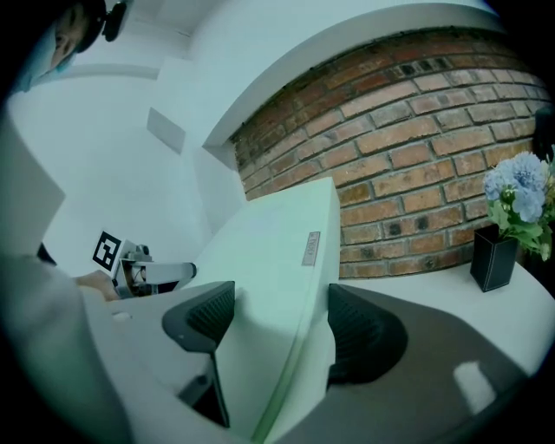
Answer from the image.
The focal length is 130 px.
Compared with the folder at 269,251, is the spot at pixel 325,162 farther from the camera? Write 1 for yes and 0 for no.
1

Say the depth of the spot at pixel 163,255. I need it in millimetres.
396 mm from the camera.

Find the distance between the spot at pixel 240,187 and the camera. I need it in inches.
22.7 in or so.

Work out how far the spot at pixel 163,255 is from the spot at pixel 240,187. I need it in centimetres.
Somewhere around 42.9 cm.

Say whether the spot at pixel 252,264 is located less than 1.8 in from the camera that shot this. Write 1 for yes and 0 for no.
0

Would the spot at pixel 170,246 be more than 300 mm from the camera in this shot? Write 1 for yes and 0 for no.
1

